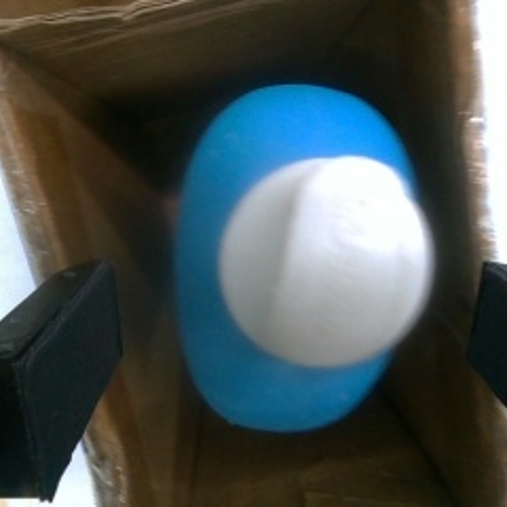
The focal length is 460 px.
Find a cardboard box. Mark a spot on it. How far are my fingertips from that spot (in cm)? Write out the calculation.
Where the fingertips would meet: at (288, 284), depth: about 11.4 cm
Cardboard box: at (110, 74), depth: about 14.8 cm
Forward = object depth - fingertip depth = 14.8 - 11.4 = 3.4 cm
Right of the fingertips: about -5.4 cm
Down from the fingertips: about -6.5 cm
Total distance = sqrt(forward^2 + right^2 + down^2) = sqrt(3.4^2 + (-5.4)^2 + (-6.5)^2) = 9.1 cm
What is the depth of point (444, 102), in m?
0.108
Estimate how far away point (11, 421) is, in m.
0.062
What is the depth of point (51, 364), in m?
0.069
